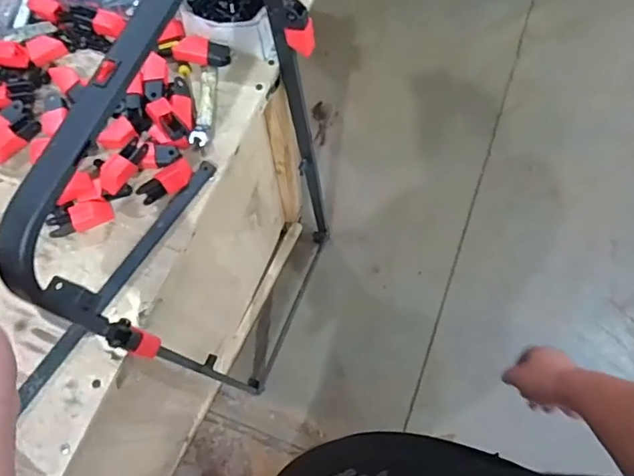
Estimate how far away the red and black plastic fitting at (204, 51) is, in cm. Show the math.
Endpoints: (171, 47), (231, 60)
Real span ≈ 9.6 cm
Span in pixels = √((231 - 171)² + (60 - 47)²) = 61 px
Focal length ≈ 520 px
Distance from the camera = focal length × real span / span in pixels = 520 × 9.6 / 61 = 81.8 cm
